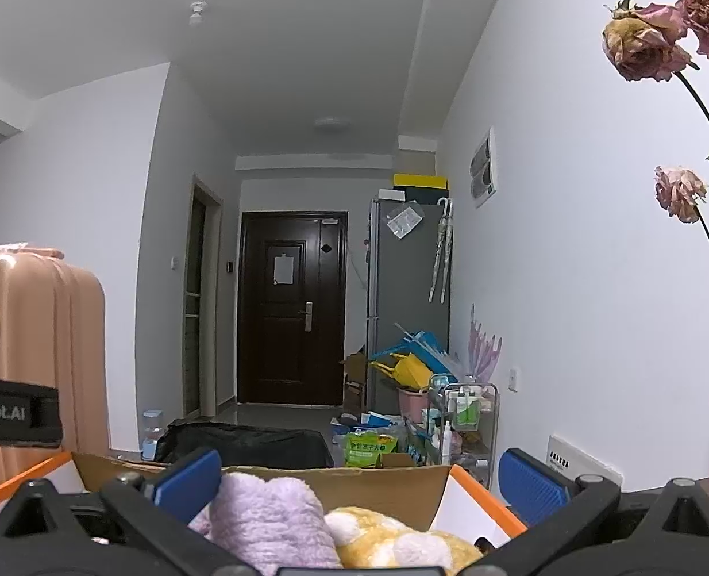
[INFO] farther of the spot at pixel [542, 290] and the spot at pixel [189, 222]: spot at pixel [189, 222]
[INFO] the spot at pixel [176, 161] to the spot at pixel [526, 411] straight line (metres): 2.7
[INFO] depth to the spot at pixel [650, 176] (metres): 0.8
[INFO] more distant of the spot at pixel [428, 179] / the spot at pixel [526, 411]: spot at pixel [428, 179]
[INFO] the spot at pixel [263, 65] depth value (metres): 2.7
[INFO] the spot at pixel [176, 161] range from camera (metres): 2.8
